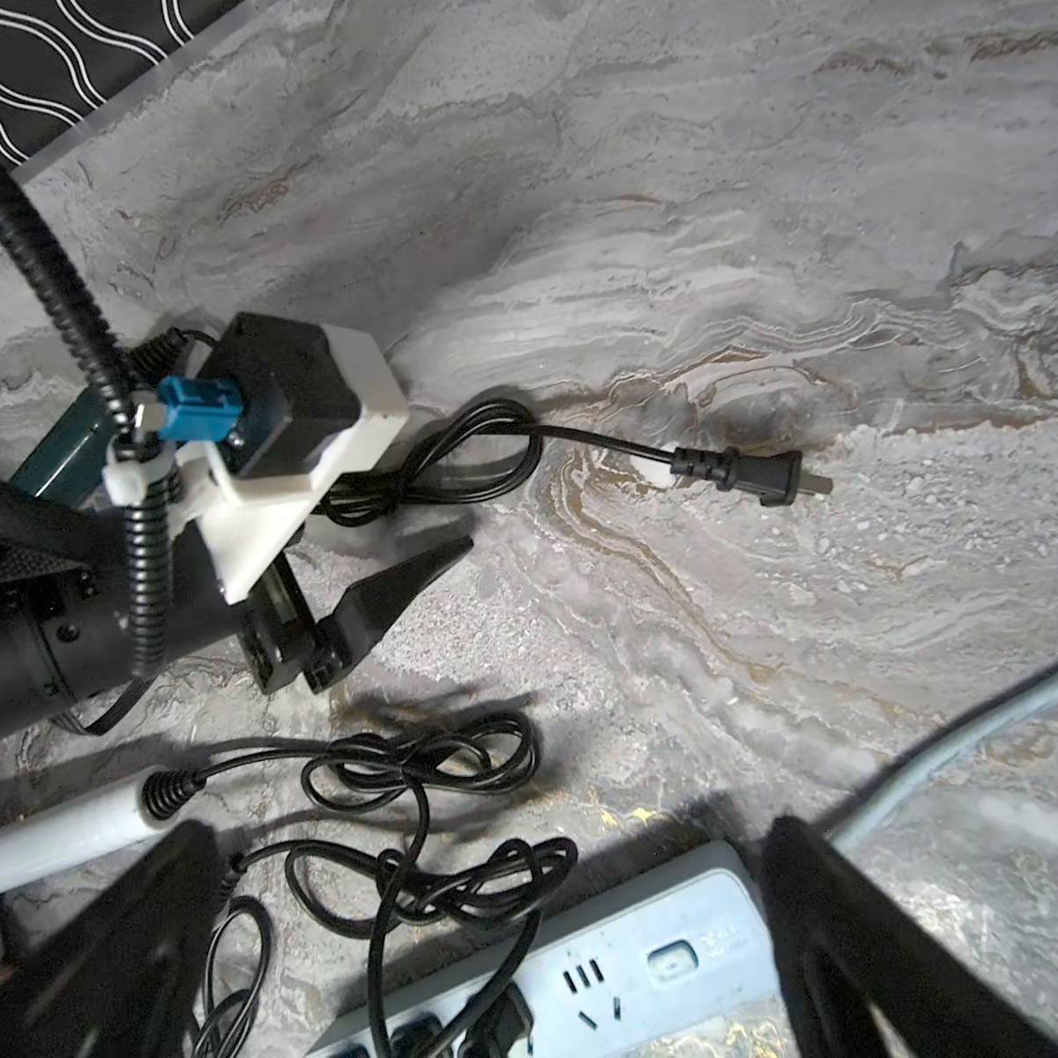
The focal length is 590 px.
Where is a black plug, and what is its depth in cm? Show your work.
Pixel: (764, 475)
Endpoints: (674, 473), (831, 480)
Apparent span = √((831 − 674)² + (480 − 473)²) = 157 px
Physical span ≈ 6.2 cm
Distance = focal length × physical span ÷ apparent span = 590 × 6.2 ÷ 157 = 23.3 cm
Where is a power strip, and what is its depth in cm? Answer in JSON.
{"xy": [659, 953], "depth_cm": 22.8}
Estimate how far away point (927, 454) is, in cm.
23.0
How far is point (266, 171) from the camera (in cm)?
34.2
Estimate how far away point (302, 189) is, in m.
0.333
